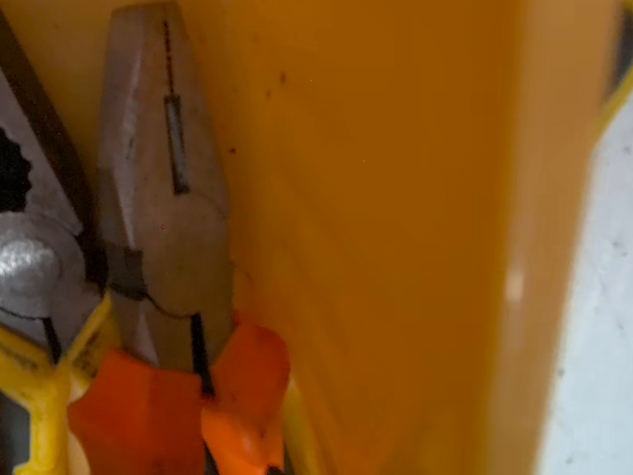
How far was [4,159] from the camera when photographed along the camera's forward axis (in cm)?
7.7

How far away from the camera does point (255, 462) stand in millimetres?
99

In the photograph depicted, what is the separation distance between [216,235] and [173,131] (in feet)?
0.061

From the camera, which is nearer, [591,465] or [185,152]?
[185,152]

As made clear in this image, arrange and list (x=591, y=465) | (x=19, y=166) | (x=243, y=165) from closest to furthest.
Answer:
(x=19, y=166) → (x=243, y=165) → (x=591, y=465)

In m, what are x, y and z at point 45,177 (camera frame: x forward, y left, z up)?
(0.080, 0.044, 0.009)

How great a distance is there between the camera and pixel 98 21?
84mm

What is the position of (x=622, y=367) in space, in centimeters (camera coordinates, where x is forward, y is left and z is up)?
(14.5, -6.2, -2.6)

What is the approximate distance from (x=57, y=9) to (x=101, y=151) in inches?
0.99

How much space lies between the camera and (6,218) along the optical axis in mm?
81

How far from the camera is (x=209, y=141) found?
0.293ft

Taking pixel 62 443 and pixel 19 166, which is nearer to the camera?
pixel 19 166

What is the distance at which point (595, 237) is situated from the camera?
12.8 centimetres

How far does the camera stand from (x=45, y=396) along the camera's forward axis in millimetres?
95

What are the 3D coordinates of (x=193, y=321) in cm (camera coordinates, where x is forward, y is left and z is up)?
(9.3, 2.1, -1.4)

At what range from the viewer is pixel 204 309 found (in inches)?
3.65

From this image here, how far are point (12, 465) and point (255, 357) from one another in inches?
2.13

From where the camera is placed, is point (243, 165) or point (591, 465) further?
point (591, 465)

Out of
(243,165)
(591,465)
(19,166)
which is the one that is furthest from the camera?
(591,465)

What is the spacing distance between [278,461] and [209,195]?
0.048m

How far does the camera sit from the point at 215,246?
93mm

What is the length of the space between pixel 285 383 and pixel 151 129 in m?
0.052
